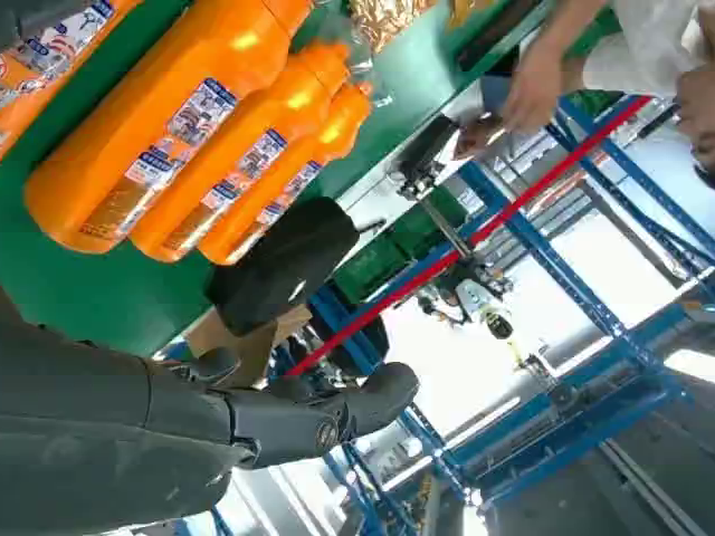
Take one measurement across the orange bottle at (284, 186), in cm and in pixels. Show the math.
Physical size ≈ 27.0 cm
Opposite edges: (214, 262), (368, 96)
Size in pixels = √((368 − 214)² + (262 − 96)²) = 226 px
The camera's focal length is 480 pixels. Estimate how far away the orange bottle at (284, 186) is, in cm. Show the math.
Distance = focal length × physical size / size in pixels = 480 × 27.0 / 226 = 57.3 cm
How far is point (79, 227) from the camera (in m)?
0.382
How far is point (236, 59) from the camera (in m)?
0.345
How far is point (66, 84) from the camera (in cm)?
34.7
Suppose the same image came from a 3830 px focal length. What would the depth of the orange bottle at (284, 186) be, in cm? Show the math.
Distance = focal length × physical size / size in pixels = 3830 × 27.0 / 226 = 457.6 cm
